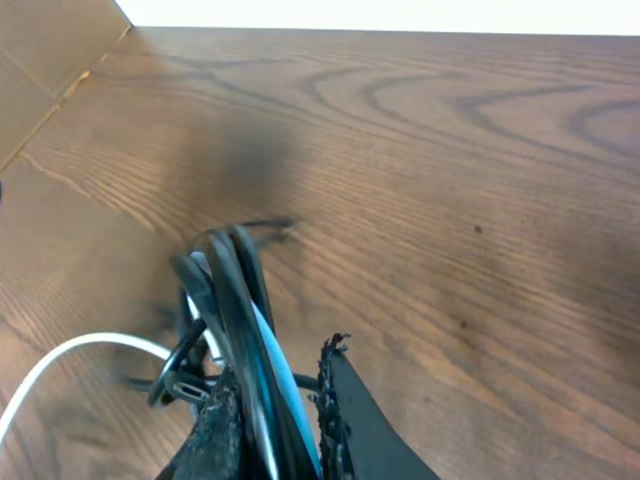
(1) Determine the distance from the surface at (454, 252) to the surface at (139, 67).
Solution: Roughly 0.635m
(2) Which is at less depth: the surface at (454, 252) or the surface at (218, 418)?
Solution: The surface at (218, 418)
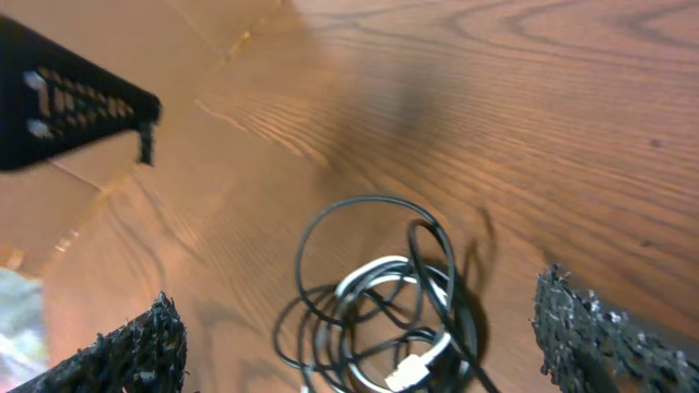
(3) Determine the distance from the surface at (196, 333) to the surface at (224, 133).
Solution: Roughly 0.337m
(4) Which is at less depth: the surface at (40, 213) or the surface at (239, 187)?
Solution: The surface at (239, 187)
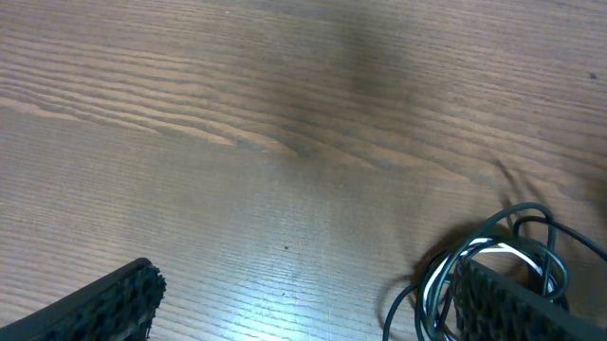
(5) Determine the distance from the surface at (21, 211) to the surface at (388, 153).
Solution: Roughly 0.350m
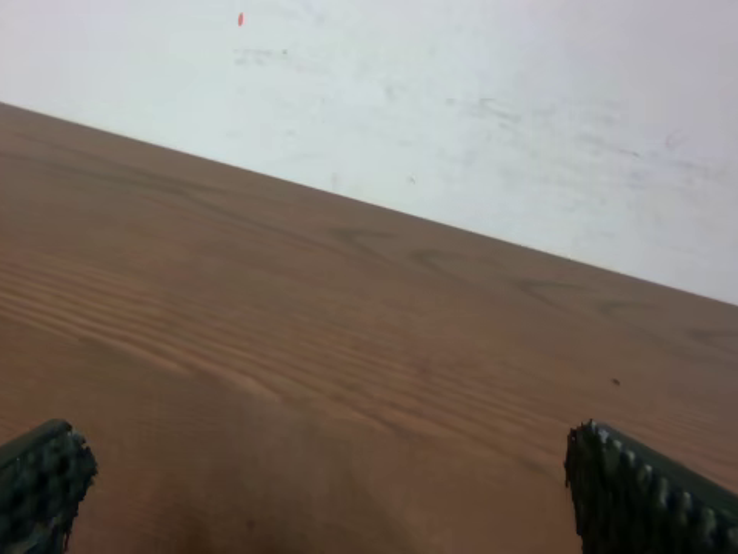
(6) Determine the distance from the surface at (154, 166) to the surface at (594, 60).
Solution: Roughly 0.480m
